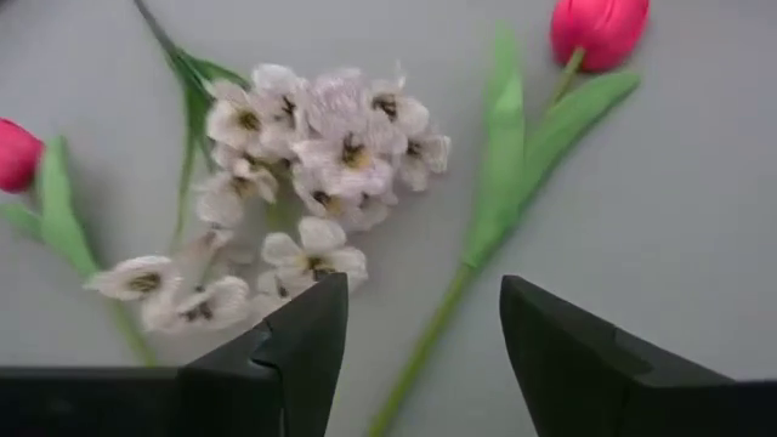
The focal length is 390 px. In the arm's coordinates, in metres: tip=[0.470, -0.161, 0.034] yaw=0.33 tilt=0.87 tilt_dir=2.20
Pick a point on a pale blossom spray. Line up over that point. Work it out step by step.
Pale blossom spray: pixel (315, 158)
Spot straight below the gripper: (450, 311)
Offset right in the image ≈ -0.034 m
Offset up in the image ≈ 0.045 m
Image right, in the arm's axes = (cos(yaw), sin(yaw)) = (cos(0.33), sin(0.33)) = (0.946, 0.324)
Image up, in the arm's axes = (-sin(yaw), cos(yaw)) = (-0.324, 0.946)
Move = offset right × image right + offset up × image up = -0.034 × (0.946, 0.324) + 0.045 × (-0.324, 0.946) = (-0.047, 0.032) m
New position = tip + move = (0.470, -0.161) + (-0.047, 0.032) = (0.423, -0.129) m
Distance to move = √((-0.047)² + 0.032²) = 0.057 m
Lined up before the move (within 0.02 m)? 0.057 ≥ 0.02, so no
